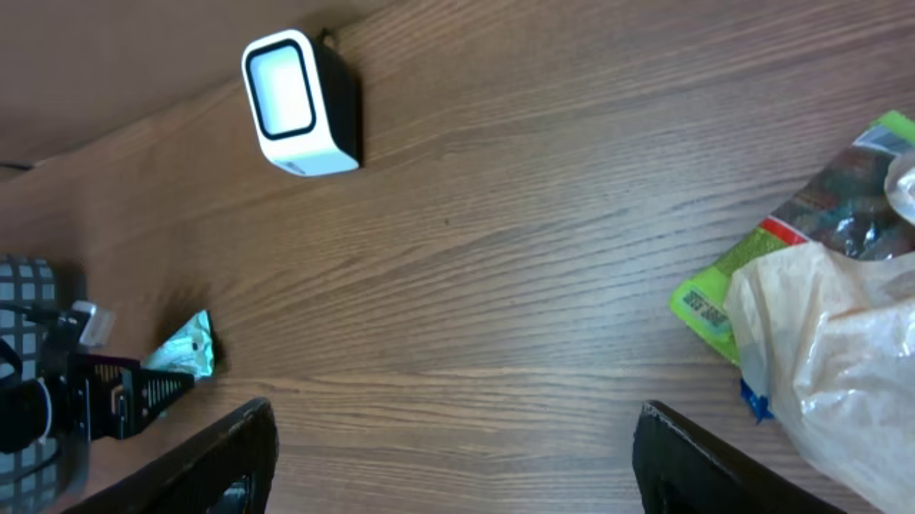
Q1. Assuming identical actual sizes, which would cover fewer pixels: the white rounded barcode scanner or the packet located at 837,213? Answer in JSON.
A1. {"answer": "the white rounded barcode scanner"}

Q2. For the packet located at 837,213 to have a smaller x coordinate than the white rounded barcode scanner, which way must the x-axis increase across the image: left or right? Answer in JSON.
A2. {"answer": "left"}

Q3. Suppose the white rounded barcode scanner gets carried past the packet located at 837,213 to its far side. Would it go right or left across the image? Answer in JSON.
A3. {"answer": "right"}

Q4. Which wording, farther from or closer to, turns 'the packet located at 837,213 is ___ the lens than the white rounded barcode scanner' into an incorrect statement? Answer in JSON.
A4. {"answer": "farther from"}

